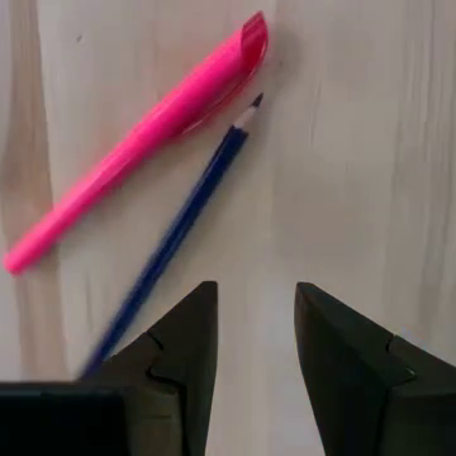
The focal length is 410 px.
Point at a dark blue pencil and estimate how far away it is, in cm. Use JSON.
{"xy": [236, 137], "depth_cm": 15.4}
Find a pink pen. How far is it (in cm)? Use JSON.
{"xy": [224, 71], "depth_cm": 14.6}
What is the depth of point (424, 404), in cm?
5.1
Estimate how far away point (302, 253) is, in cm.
16.4
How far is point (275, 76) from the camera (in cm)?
15.1
